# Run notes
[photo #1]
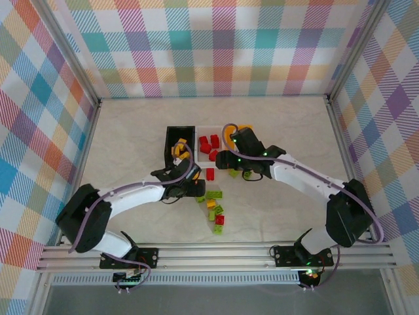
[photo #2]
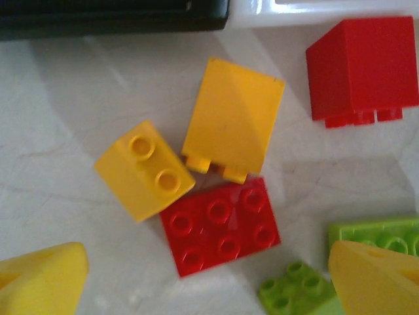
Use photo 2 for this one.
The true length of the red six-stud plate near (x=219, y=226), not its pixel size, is 4.7 centimeters.
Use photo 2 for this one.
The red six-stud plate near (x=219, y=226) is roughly 3.2 centimeters across.
